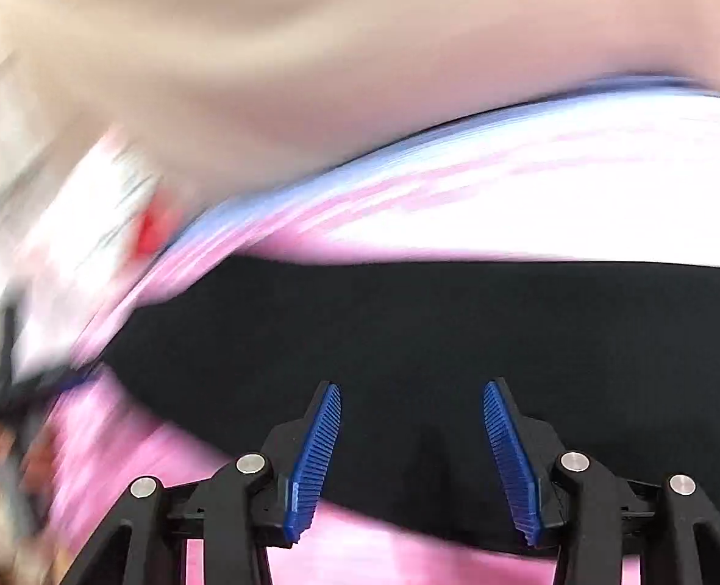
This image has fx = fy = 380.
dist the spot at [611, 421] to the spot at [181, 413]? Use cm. 28.8
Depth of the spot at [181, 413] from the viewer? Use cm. 26.6
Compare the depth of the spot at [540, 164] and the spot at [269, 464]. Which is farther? spot at [540, 164]
